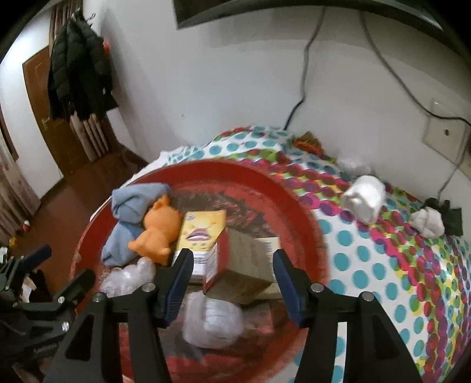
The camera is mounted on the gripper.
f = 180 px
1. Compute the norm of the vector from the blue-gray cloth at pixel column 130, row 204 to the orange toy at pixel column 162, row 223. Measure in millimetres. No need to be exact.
50 millimetres.
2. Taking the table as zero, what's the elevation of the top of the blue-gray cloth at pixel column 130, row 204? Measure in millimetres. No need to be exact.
79 millimetres.
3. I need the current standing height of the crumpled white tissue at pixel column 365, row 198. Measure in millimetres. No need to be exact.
50 millimetres.
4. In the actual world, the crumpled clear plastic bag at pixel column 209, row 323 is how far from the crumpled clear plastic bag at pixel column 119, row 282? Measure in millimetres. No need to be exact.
106 millimetres.
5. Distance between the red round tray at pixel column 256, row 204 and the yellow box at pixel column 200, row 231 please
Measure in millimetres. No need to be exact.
100 millimetres.
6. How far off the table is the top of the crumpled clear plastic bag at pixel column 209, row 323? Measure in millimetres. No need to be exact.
48 millimetres.
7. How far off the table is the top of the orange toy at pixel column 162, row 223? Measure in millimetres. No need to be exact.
52 millimetres.
